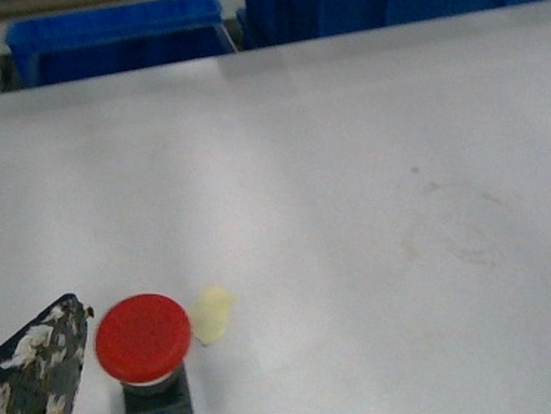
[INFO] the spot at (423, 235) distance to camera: 0.36m
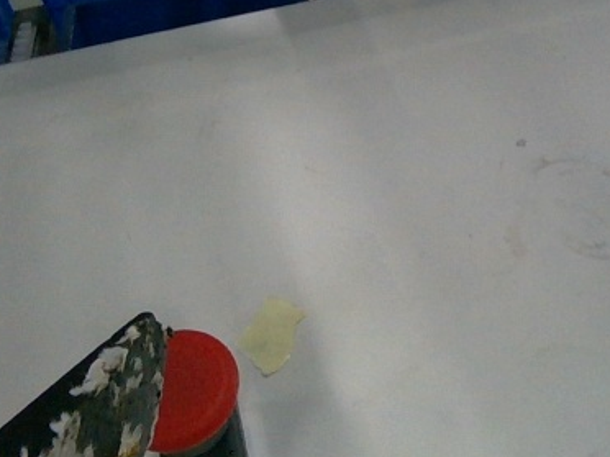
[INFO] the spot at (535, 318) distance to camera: 0.29m
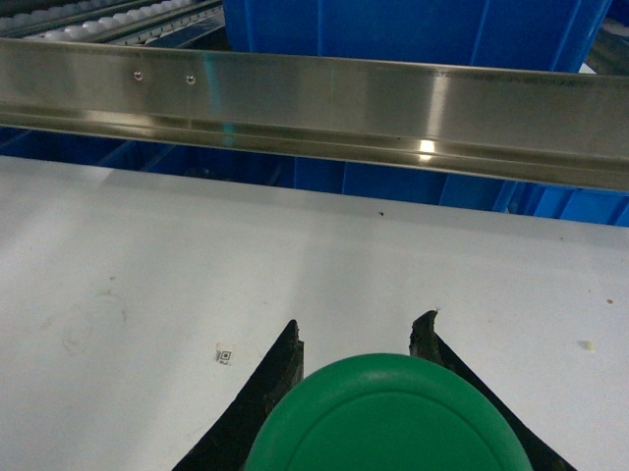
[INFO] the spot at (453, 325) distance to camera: 0.36m
